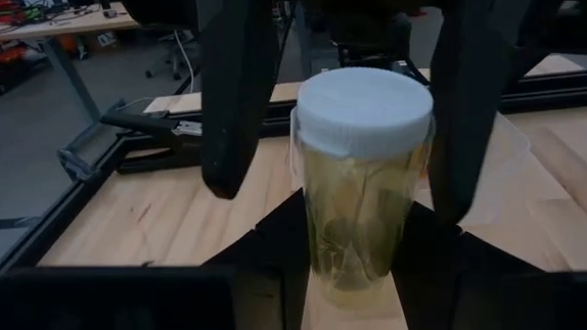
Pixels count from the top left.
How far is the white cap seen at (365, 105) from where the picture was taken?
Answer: 0.063 m
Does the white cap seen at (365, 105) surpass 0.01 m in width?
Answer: yes
